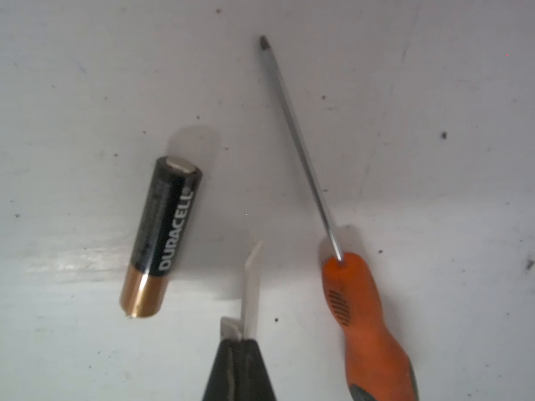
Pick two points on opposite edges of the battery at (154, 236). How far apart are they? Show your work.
True size ≈ 1.3 cm
Edges: (137, 231), (180, 244)
Size in the image = √((180 - 137)² + (244 - 231)²) = 45 px
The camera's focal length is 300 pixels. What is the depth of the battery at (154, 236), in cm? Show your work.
Depth = focal length · true size / size in the image = 300 · 1.3 / 45 = 8.7 cm
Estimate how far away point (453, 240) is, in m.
0.12
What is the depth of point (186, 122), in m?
0.09
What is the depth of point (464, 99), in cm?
10.3
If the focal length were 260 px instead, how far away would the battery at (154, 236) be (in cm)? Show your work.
Depth = focal length · true size / size in the image = 260 · 1.3 / 45 = 7.5 cm
